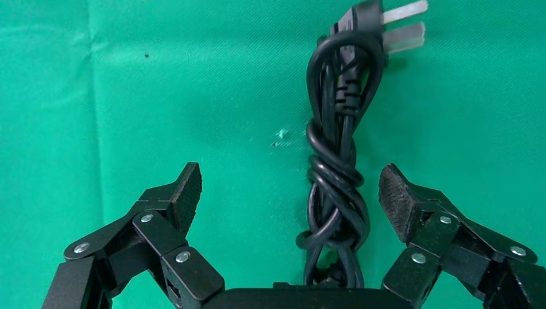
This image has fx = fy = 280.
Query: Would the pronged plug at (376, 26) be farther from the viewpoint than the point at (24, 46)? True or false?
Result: false
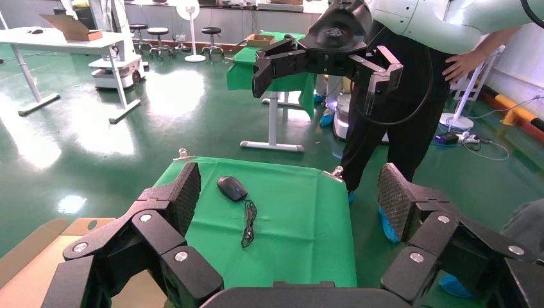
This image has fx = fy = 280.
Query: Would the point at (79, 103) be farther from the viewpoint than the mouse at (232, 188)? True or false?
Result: true
